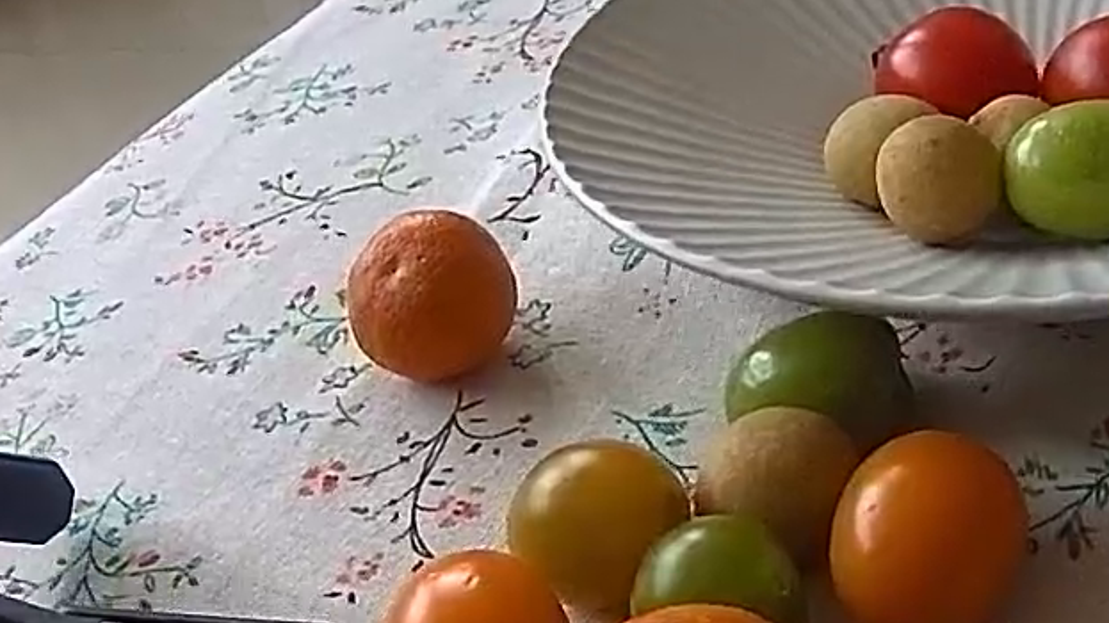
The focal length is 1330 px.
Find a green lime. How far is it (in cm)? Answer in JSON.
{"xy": [833, 367], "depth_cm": 22.3}
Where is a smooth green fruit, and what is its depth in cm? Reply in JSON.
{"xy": [1100, 166], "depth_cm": 22.8}
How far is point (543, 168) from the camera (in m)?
0.333
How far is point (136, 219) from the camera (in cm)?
37.8
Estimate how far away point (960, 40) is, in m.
0.274
